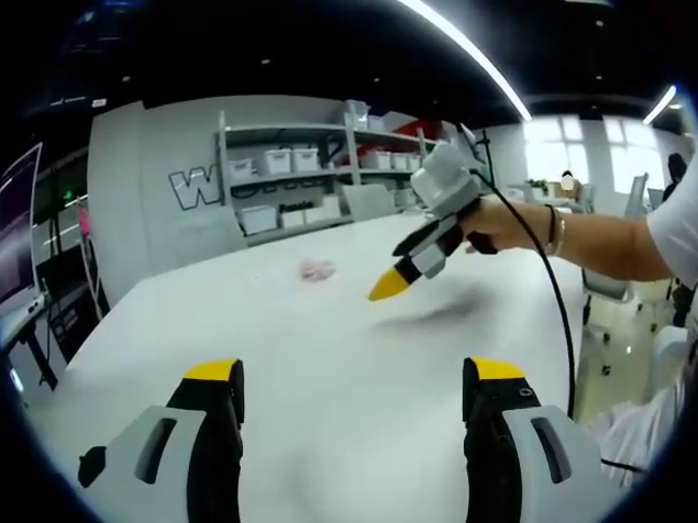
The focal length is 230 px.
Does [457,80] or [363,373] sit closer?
[363,373]

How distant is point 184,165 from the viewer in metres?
1.606

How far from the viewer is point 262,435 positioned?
11.6 cm

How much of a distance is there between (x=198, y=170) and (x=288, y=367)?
7.330 feet

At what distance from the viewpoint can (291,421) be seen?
0.131 meters

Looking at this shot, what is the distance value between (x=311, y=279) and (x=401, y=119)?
4083 millimetres

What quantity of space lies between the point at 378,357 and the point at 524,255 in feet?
1.459

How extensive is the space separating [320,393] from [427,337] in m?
0.118

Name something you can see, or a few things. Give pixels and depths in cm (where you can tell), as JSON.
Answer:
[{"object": "back wall stand white bins", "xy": [278, 158], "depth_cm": 164.4}, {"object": "shelves", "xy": [327, 174]}]

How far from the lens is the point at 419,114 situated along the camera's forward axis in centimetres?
357.5

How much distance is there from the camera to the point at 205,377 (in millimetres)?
80

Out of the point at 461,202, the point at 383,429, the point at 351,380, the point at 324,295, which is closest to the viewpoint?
the point at 383,429

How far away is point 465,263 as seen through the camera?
1.400 feet

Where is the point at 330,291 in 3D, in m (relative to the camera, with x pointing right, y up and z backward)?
(-0.030, -0.049, -0.374)

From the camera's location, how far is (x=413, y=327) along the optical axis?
23.6 centimetres

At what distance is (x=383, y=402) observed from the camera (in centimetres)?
14.3

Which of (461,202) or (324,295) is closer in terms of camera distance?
(461,202)

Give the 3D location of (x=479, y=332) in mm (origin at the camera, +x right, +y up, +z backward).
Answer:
(133, -72, -202)
